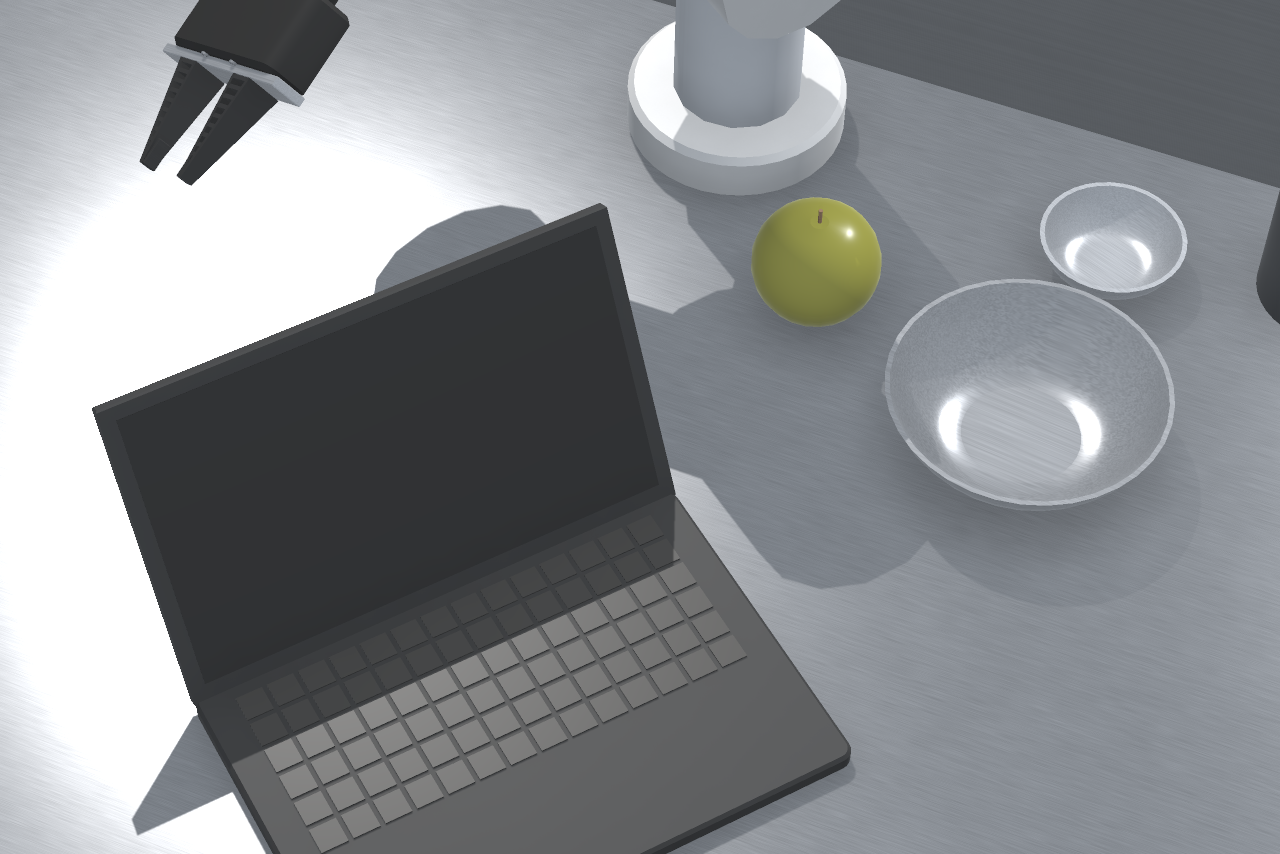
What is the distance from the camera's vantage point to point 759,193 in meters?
1.90

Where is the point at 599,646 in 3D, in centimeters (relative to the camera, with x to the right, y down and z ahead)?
(-2.3, 12.3, 167.4)

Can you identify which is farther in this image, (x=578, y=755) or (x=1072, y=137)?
(x=1072, y=137)

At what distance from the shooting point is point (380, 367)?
1.63 m

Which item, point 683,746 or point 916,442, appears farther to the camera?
point 916,442

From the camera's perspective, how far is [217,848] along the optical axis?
1607 millimetres

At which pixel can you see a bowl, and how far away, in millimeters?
(1113, 240), 1878 millimeters

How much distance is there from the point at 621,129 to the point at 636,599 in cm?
37.8

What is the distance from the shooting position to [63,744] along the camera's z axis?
64.79 inches

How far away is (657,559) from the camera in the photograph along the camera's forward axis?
1.71m

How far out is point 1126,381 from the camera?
1.78m

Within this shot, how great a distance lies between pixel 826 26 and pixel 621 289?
32.64 inches

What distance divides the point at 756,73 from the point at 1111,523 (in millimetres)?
359

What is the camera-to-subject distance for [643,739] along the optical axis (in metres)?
1.64

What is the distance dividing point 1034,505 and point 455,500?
32.9cm

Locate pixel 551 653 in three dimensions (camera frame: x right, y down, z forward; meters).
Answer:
(-0.050, 0.127, 1.671)

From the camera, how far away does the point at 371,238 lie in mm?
1876

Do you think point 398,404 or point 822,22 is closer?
point 398,404
